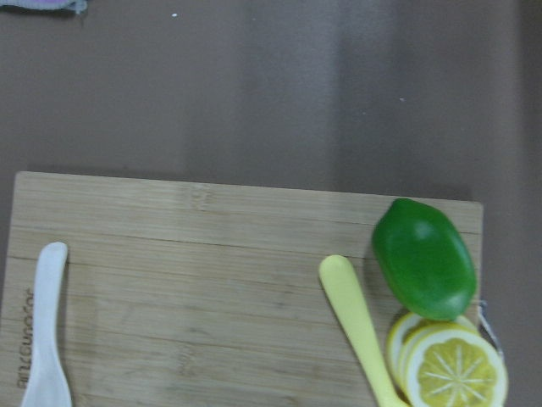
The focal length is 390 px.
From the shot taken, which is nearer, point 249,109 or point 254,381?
point 254,381

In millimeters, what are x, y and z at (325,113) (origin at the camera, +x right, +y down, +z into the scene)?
(39, -64, 283)

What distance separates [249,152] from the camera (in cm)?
28.7

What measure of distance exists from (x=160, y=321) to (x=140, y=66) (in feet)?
0.629

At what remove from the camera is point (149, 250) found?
27.5 centimetres

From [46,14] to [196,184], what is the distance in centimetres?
19.5

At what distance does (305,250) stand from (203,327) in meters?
0.087

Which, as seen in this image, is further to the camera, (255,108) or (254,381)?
(255,108)

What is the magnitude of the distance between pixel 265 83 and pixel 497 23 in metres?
0.168

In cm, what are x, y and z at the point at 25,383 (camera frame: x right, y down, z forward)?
(-17.6, 12.9, 27.8)

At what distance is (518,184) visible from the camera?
0.263 meters

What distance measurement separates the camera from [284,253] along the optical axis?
264 millimetres

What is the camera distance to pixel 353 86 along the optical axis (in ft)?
0.925

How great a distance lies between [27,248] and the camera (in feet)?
0.935

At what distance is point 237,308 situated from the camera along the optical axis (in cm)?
26.5

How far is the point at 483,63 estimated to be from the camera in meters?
0.272

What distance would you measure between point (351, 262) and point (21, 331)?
0.788 ft

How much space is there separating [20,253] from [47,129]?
98 mm

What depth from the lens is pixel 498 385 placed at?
227mm

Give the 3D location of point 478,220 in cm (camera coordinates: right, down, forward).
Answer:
(13.2, 1.2, 25.1)

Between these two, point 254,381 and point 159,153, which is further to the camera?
point 159,153
